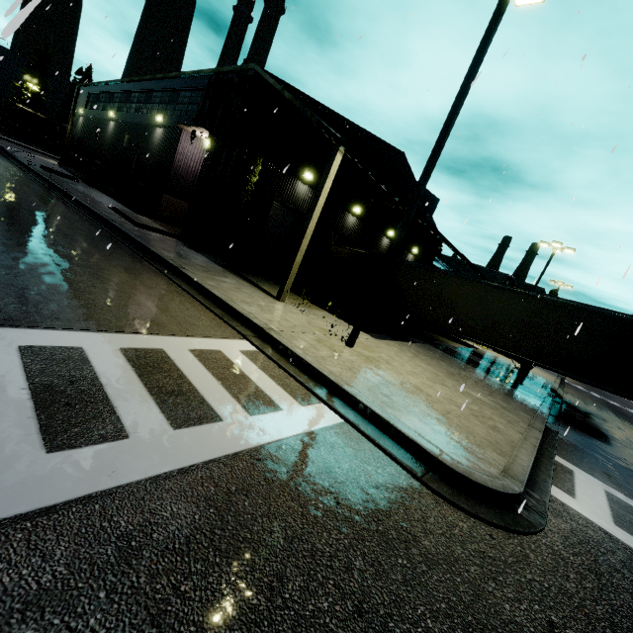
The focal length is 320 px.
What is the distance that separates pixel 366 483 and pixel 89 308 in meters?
5.11

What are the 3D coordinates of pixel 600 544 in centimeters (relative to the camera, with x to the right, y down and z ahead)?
(417, 335, 464)

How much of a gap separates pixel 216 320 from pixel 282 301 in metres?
3.87

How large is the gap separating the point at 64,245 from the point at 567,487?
41.1 ft

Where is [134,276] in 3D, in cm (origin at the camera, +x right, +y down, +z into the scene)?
(-456, -100, 791)

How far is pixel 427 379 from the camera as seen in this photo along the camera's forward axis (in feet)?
28.8

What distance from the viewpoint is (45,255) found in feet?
22.4

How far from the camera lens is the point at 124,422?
126 inches

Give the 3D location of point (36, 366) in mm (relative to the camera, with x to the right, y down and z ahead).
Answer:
(-3071, 547, 3467)

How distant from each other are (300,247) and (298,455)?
7686 millimetres

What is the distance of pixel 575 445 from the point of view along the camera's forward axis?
942 centimetres

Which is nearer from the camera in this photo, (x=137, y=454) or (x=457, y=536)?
(x=137, y=454)

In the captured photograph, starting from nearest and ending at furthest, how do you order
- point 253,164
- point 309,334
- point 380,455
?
point 380,455 < point 309,334 < point 253,164

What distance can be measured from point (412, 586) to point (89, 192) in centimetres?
2474

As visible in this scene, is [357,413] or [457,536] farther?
[357,413]

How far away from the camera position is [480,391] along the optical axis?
1005 centimetres

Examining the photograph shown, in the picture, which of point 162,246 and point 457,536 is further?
point 162,246

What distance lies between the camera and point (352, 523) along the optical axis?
3139 millimetres

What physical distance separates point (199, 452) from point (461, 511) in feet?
11.0

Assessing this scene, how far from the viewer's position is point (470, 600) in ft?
9.29

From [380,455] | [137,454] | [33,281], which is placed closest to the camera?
[137,454]

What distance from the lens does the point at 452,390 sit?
873 centimetres

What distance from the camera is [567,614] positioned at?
10.3 ft
